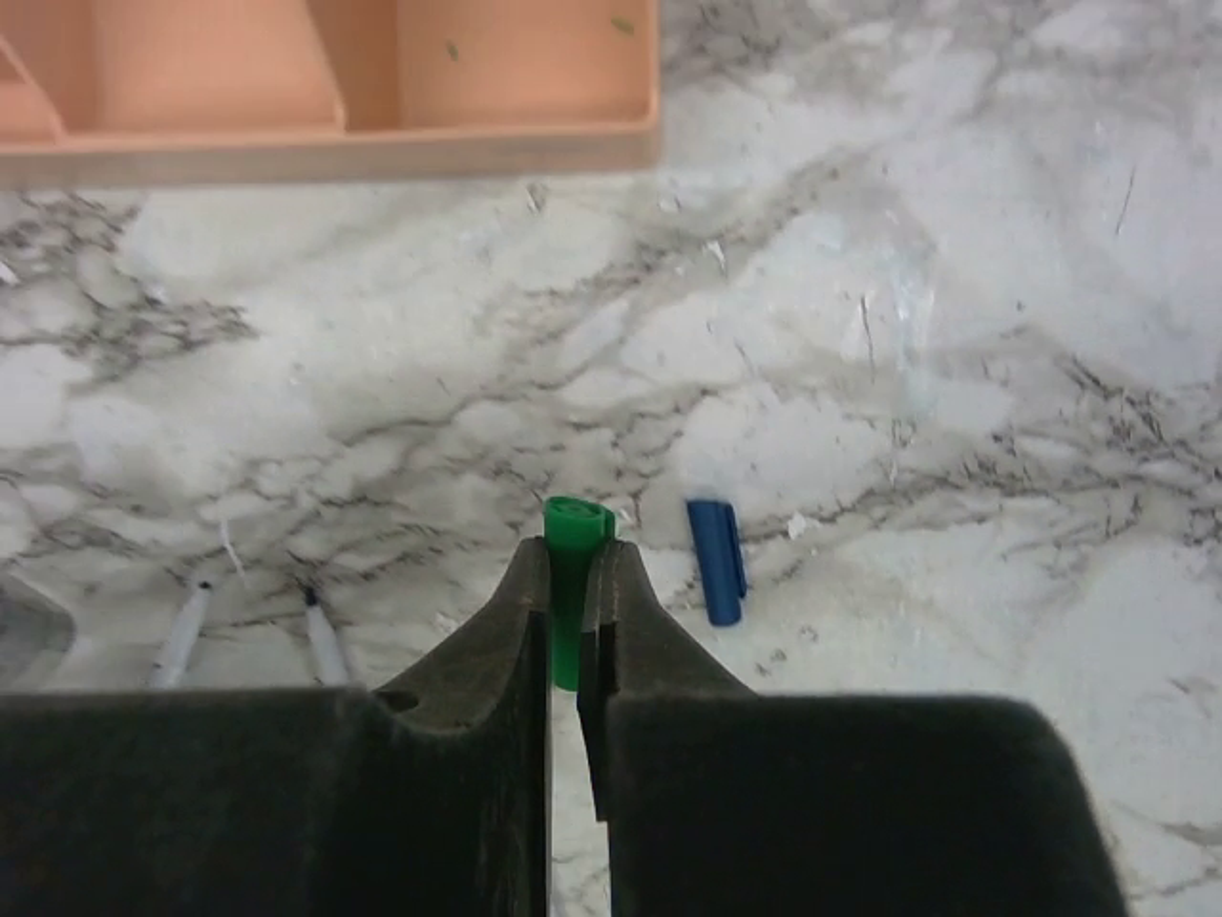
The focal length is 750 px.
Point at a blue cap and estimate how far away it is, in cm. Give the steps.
Position in the image: (715, 560)
Opposite edges: (707, 499), (733, 623)
Size in the image = sqrt((733 - 707)^2 + (623 - 499)^2) = 127 px
Real size: about 4.1 cm
Distance from the camera = focal length * real size / size in the image = 750 * 4.1 / 127 = 24.2 cm
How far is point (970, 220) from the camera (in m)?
0.23
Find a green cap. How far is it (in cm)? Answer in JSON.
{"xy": [569, 526], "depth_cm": 14.0}
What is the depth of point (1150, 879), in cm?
24.9
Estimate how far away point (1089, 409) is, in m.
0.23
